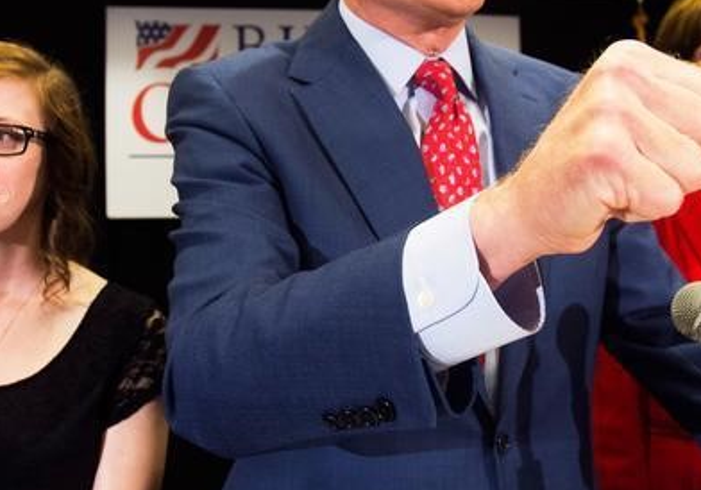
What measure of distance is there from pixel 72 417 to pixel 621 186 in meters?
1.27

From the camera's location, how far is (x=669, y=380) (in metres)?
1.11

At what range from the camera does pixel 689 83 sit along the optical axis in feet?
2.06

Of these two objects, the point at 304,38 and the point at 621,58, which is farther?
the point at 304,38

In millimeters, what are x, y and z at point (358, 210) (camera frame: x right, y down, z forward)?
(10, -37, 1081)

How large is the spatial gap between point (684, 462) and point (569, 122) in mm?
1355

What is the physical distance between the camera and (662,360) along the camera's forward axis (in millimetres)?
1113

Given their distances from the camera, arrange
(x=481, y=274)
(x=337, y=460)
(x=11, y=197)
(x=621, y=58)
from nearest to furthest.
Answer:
(x=621, y=58) < (x=481, y=274) < (x=337, y=460) < (x=11, y=197)

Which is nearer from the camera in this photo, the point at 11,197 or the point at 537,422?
the point at 537,422

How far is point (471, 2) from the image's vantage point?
1.15 m

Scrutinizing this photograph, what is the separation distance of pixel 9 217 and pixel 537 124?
3.27 ft

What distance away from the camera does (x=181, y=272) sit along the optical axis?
3.26ft

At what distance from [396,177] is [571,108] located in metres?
0.43

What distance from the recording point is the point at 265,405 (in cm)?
85

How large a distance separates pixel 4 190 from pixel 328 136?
0.87 metres

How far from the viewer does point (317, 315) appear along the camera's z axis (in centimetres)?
81

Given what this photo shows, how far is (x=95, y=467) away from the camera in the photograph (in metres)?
1.72

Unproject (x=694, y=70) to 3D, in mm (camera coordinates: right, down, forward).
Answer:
(222, -112, 631)

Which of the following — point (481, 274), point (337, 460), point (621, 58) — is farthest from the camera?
point (337, 460)

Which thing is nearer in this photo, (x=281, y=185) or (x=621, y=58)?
(x=621, y=58)

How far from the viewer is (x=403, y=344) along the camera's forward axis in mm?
785

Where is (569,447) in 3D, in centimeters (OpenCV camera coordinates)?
(24, 23, 112)

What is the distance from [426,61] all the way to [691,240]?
99cm
